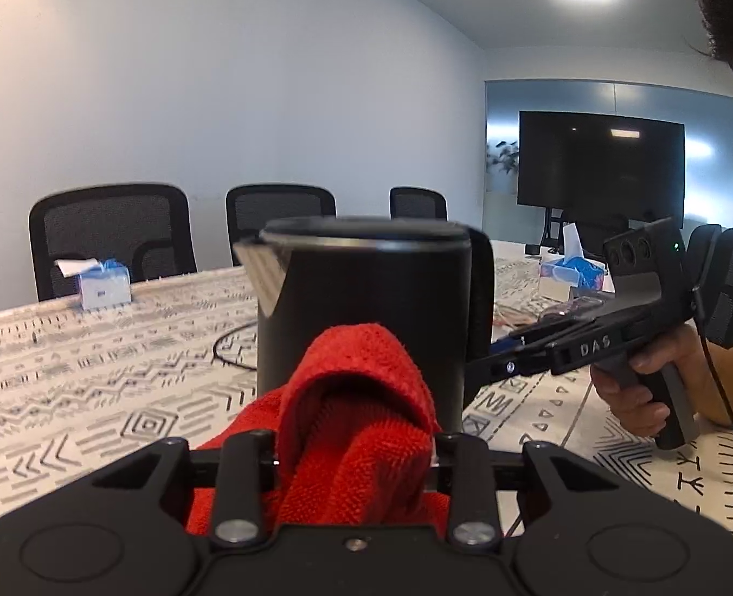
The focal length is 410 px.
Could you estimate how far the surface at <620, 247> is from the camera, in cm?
27.9 centimetres from the camera.
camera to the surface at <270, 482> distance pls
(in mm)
It's 88 millimetres away.
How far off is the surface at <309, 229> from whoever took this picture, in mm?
Close to 170 millimetres.
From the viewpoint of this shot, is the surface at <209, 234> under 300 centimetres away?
Yes.
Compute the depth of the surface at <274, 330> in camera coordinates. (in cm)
I'd estimate 17.9 centimetres.
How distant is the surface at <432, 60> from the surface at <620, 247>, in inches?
Somewhere around 137.6 inches.
